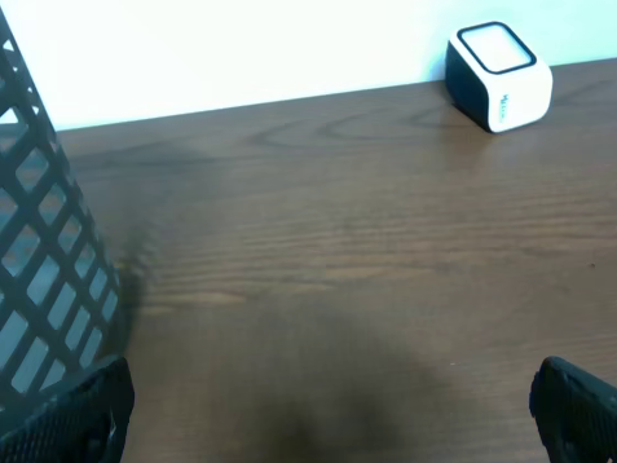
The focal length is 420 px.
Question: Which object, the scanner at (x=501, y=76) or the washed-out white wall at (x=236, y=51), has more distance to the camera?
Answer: washed-out white wall

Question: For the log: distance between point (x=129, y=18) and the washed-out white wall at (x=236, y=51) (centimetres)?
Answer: 12.7

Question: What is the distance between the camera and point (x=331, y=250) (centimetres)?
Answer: 38.0

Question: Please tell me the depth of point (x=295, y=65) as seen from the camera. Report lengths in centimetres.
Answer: 56.2

